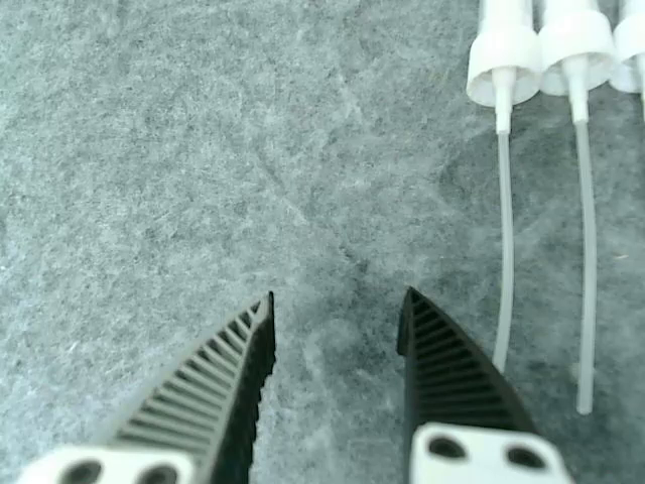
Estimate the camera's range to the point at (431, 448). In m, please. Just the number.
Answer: 0.079
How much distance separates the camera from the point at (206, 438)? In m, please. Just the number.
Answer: 0.081
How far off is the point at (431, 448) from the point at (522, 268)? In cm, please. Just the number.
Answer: 7.7
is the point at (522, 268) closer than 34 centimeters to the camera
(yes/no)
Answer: Yes.
